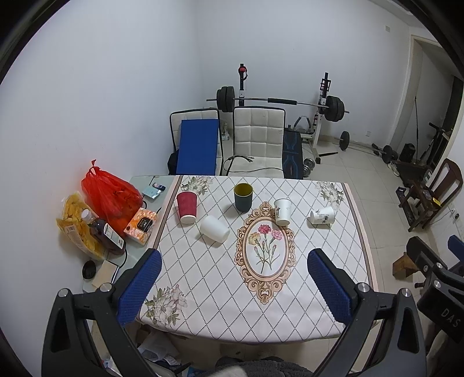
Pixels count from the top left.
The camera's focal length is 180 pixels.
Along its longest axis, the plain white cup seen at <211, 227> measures 103 mm.
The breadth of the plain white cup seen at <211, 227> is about 69 mm.
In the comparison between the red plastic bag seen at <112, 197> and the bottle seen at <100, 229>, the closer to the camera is the bottle.
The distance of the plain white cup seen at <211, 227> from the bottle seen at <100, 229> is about 407 mm.
